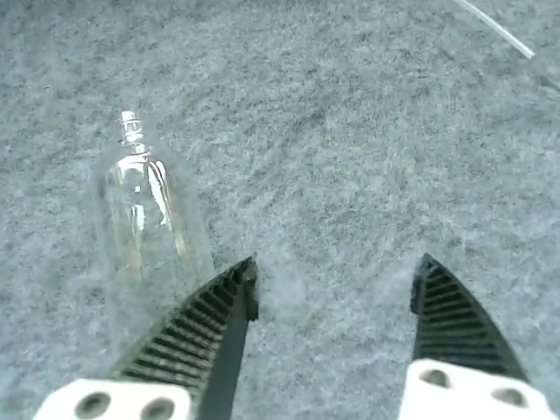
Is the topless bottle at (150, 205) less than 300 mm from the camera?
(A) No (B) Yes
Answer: (B) Yes
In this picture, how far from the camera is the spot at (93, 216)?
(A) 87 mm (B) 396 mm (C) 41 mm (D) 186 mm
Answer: (D) 186 mm
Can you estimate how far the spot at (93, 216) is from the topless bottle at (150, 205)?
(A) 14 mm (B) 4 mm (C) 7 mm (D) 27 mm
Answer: (D) 27 mm
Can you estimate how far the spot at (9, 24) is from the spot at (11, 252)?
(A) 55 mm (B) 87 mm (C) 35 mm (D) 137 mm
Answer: (D) 137 mm
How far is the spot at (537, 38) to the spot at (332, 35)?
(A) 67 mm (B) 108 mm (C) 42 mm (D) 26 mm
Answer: (B) 108 mm
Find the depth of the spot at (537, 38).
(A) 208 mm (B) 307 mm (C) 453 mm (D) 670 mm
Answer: (A) 208 mm
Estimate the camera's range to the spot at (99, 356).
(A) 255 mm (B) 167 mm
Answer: (B) 167 mm
